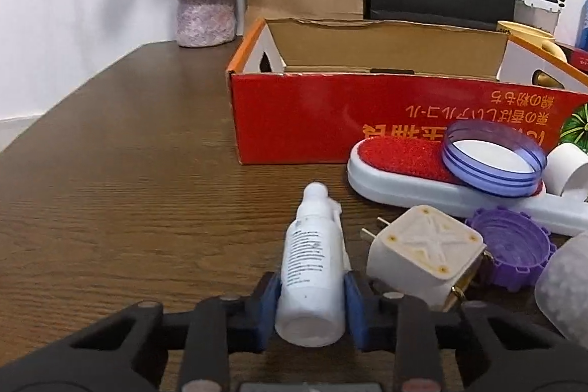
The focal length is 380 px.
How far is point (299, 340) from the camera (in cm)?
12.9
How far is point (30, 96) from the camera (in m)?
0.752
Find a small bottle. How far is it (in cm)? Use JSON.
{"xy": [310, 316], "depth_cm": 12.3}
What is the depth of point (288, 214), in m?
0.230
